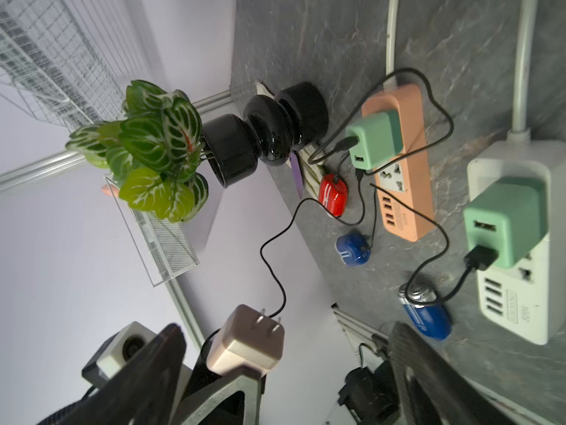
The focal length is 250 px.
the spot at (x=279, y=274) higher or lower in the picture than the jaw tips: higher
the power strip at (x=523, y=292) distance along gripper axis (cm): 9
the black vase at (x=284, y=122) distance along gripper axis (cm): 29
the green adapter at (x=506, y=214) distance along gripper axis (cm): 7
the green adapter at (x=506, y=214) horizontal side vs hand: right
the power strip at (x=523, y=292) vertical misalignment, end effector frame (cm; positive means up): -6
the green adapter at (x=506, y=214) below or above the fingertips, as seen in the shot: above
